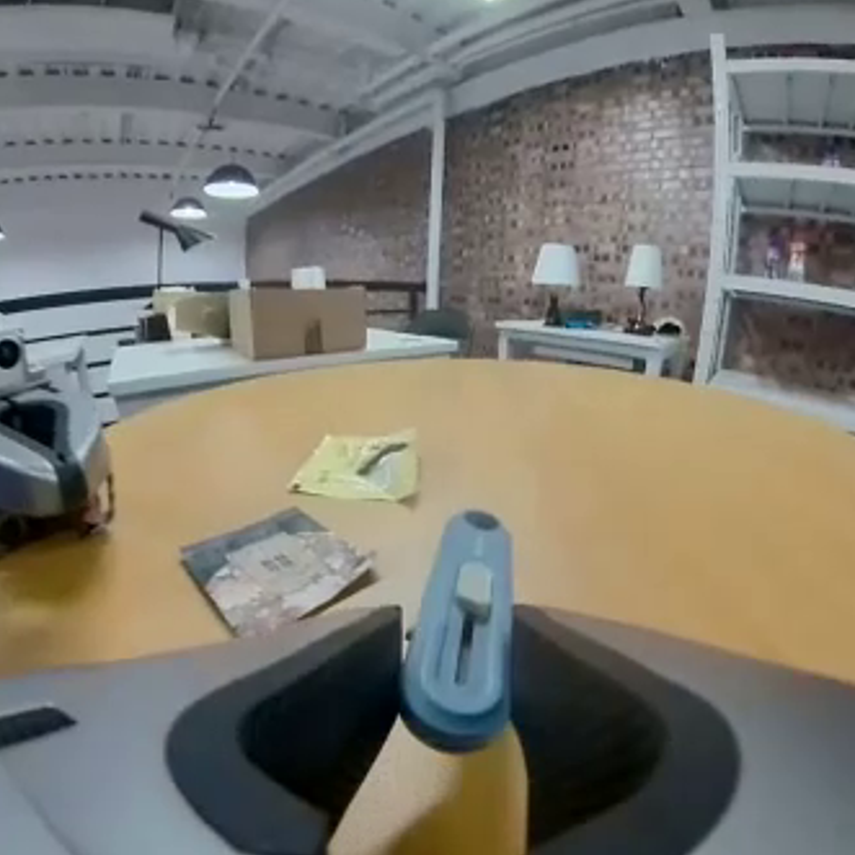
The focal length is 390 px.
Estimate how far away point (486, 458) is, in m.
0.343
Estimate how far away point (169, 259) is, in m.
4.297
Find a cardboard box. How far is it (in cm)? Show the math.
Position in the image: (275, 321)
Endpoints: (297, 290), (297, 355)
Size in the image = 355 - 290 = 65 px
Physical size: about 12.3 cm
Distance from the camera = focal length * physical size / size in the image = 390 * 12.3 / 65 = 73.8 cm
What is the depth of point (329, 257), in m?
3.996
